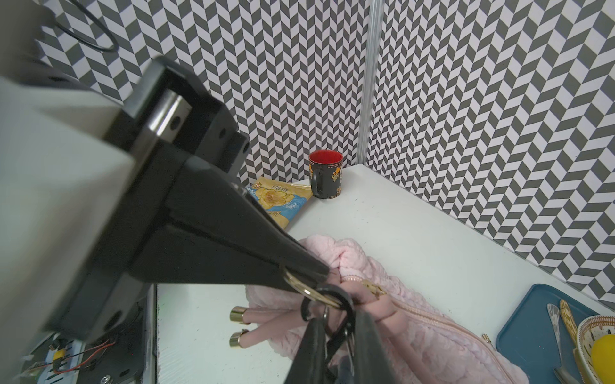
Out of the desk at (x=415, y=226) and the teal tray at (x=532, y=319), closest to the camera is the teal tray.
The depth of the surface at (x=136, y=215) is 7.5 centimetres.
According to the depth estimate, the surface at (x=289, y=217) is 52.7 centimetres from the camera.
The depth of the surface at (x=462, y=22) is 46.3 centimetres.
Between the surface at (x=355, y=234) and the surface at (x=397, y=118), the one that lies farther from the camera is the surface at (x=397, y=118).
